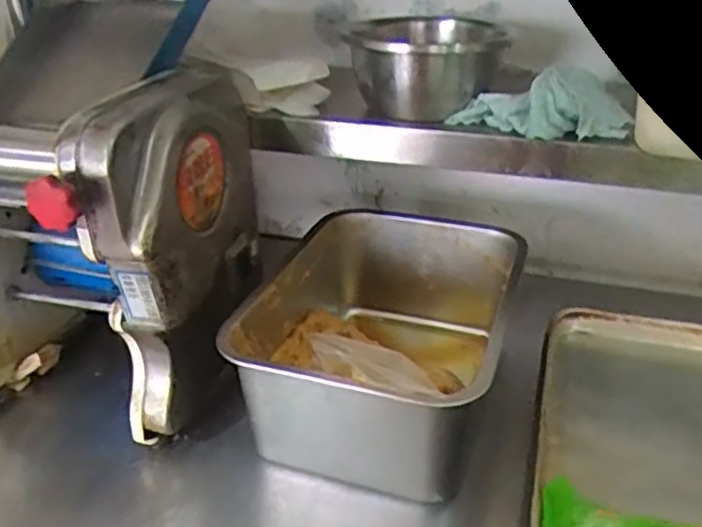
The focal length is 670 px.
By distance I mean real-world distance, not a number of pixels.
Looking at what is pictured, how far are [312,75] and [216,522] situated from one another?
1.811 feet

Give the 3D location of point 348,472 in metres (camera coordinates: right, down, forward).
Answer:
(-0.002, 0.207, 0.666)

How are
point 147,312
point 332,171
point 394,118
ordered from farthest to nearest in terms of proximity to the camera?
point 332,171 → point 394,118 → point 147,312

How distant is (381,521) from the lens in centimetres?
64.6

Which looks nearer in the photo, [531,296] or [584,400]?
[584,400]

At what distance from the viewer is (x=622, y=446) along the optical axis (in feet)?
2.058

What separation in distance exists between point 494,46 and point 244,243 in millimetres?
368

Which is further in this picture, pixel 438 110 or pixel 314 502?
pixel 438 110

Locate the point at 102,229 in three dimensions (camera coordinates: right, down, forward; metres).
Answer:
(-0.217, -0.030, 0.588)

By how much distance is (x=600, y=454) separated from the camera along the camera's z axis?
2.029 feet

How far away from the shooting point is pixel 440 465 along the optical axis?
63.9 centimetres

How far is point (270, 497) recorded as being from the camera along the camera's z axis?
67.2 cm

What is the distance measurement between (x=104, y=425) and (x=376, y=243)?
0.415 metres

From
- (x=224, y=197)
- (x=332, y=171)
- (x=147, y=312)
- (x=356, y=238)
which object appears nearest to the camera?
(x=147, y=312)

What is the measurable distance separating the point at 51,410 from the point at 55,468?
0.096 metres

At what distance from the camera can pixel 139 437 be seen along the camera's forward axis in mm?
707

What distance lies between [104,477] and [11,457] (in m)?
0.119

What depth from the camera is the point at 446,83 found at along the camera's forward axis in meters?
0.768

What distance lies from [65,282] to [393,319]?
432 millimetres

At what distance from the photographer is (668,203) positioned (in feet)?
3.202

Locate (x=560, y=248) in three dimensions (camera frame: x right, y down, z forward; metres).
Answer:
(0.338, -0.025, 1.086)

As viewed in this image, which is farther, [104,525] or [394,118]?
[394,118]

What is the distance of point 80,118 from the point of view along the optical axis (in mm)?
581
